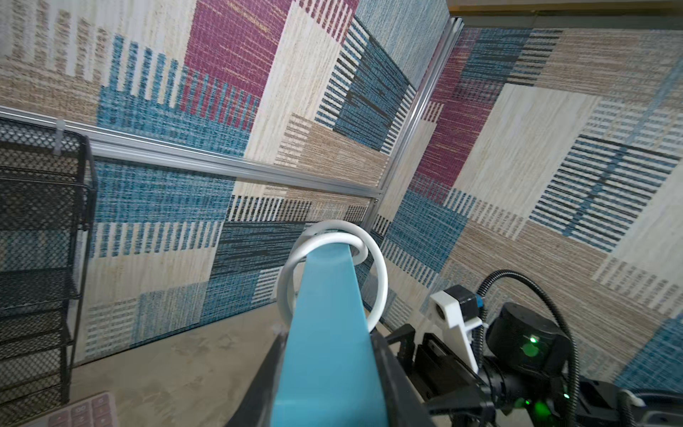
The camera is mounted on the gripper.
**Question:** Measured from the camera, is the spot at pixel column 253, row 237 farther than the spot at pixel column 470, row 197? (yes/no)
**Answer:** No.

**Question:** What's the distance to the spot at pixel column 90, row 294 from the camera position?
**Answer:** Roughly 37 cm.

**Question:** Tell me if the spot at pixel column 518, row 109 is farther away than the spot at pixel column 476, row 329. (yes/no)
**Answer:** Yes.

**Question:** How far from the camera would you say the spot at pixel column 289, row 221 is?
**Answer:** Roughly 63 cm.

**Question:** Distance of the spot at pixel column 186, row 27 from the lens?
**Answer:** Roughly 30 cm.

